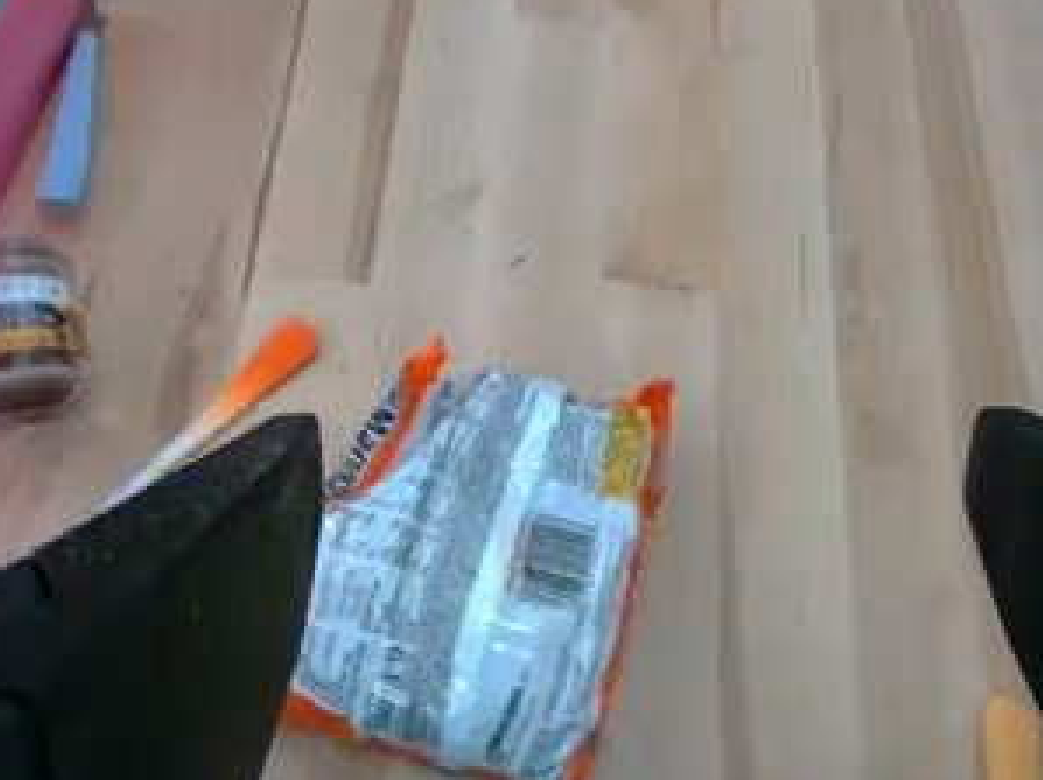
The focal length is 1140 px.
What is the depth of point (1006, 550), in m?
0.10
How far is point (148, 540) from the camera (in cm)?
7.7
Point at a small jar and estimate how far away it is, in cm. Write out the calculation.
Pixel: (22, 323)
Edges: (6, 239), (28, 416)
Size in pixels = sqrt((28 - 6)**2 + (416 - 239)**2) = 178 px
True size ~ 5.9 cm
Distance = focal length * true size / size in pixels = 1140 * 5.9 / 178 = 37.8 cm
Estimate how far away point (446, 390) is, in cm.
36.8
